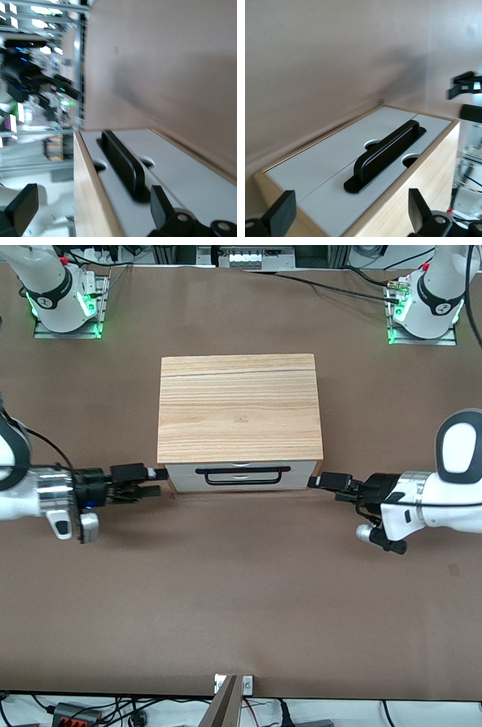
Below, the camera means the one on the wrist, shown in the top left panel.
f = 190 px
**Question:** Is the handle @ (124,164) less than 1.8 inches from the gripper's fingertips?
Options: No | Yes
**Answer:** No

